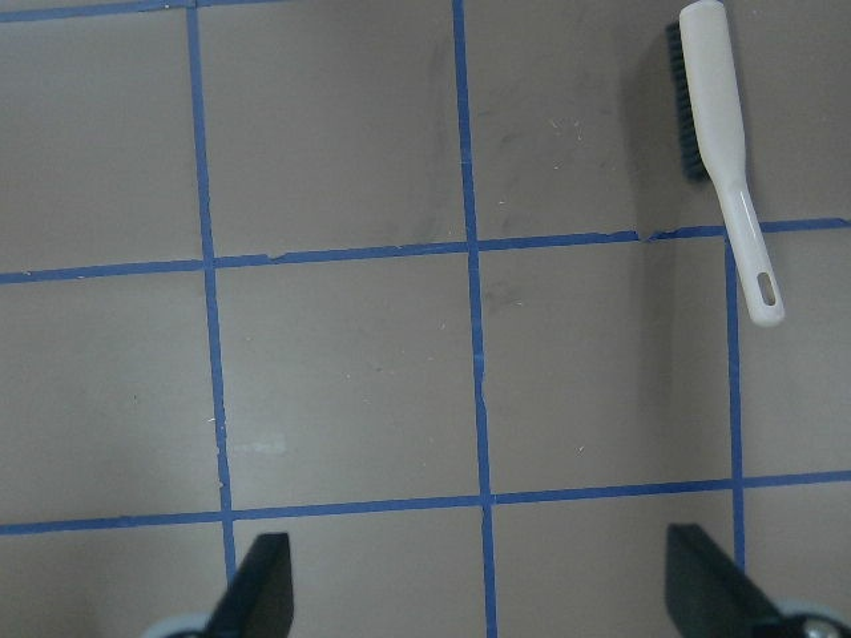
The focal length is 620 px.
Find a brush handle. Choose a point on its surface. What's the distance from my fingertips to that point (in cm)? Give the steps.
Where the fingertips would meet: pixel (474, 542), depth: about 16.0 cm
Brush handle: pixel (766, 311), depth: about 47.6 cm
Ahead = object depth - fingertip depth = 47.6 - 16.0 = 31.6 cm
Right of the fingertips: about 25.0 cm
Down from the fingertips: about -6.5 cm
Total distance = sqrt(ahead^2 + right^2 + down^2) = sqrt(31.6^2 + 25.0^2 + (-6.5)^2) = 40.8 cm
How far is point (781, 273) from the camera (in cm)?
56.5
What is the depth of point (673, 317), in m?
0.568
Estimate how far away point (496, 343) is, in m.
0.569
